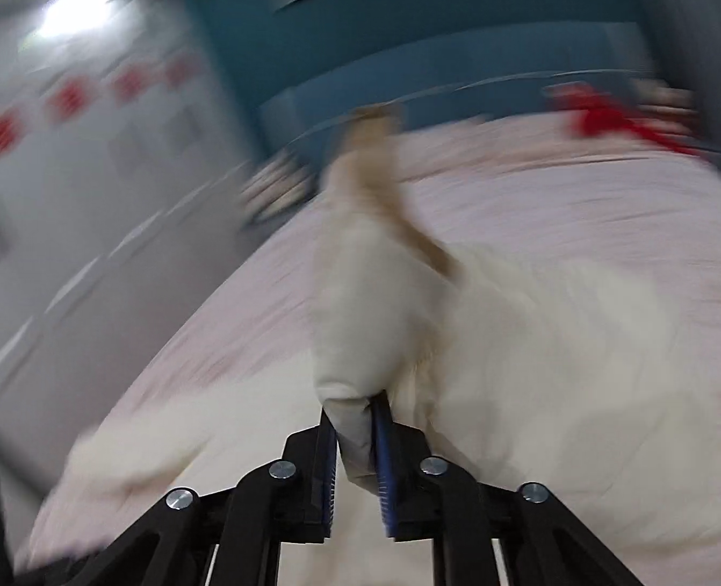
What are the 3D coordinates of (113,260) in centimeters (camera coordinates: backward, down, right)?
(-116.1, -16.8, -106.4)

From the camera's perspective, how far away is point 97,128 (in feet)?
3.487

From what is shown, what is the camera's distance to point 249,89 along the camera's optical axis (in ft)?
5.507

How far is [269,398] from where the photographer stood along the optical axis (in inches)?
16.00

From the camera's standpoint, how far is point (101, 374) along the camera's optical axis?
102.3 centimetres

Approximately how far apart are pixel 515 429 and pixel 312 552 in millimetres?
200

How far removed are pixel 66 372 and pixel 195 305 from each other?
0.769 m

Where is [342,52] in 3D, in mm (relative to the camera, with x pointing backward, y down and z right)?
(-1416, -1262, -81)

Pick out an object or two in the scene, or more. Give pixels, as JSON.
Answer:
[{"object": "jacket", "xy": [369, 305]}]

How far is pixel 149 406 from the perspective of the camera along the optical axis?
0.524m

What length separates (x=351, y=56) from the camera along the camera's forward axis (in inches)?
55.65

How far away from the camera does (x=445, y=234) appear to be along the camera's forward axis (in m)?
0.651

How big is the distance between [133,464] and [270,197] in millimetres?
1641

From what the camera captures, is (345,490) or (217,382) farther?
(217,382)

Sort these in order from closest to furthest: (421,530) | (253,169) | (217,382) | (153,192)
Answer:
1. (421,530)
2. (217,382)
3. (153,192)
4. (253,169)

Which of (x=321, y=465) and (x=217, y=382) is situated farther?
(x=217, y=382)

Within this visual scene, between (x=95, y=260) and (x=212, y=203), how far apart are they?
0.813m

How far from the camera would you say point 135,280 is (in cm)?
125.6
